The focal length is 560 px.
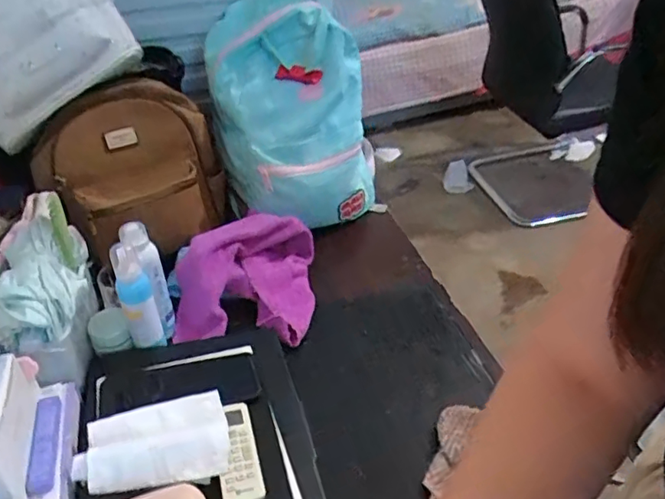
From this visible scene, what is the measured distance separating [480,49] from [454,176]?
70.1cm

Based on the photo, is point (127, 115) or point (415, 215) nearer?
point (127, 115)

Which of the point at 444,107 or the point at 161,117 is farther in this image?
the point at 444,107

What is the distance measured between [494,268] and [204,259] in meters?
1.307

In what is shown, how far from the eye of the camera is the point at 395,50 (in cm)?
236.0

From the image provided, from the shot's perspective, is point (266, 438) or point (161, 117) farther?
point (161, 117)

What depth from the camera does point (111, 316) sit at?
0.772 metres

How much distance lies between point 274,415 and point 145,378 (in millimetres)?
180

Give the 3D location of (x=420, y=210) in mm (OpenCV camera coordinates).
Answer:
(338, -149, 2190)

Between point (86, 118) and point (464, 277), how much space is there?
4.594ft

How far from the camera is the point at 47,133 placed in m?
0.779

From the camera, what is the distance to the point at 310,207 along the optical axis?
0.972 metres

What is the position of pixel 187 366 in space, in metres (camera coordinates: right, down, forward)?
(-0.193, 0.156, 0.736)

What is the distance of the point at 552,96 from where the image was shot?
5.972 feet

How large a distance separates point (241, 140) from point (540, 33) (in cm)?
119.5

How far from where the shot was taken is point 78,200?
33.19 inches

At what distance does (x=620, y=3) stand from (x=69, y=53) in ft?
7.454

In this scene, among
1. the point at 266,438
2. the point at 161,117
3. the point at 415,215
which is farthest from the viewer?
the point at 415,215

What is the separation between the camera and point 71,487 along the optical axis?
58.4 cm

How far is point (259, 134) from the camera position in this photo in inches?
36.80

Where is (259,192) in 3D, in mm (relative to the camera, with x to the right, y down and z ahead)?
(-126, -99, 964)

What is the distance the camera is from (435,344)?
793 millimetres

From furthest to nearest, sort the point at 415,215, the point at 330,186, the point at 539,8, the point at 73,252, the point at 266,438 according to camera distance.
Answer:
the point at 415,215 > the point at 539,8 > the point at 330,186 > the point at 73,252 > the point at 266,438
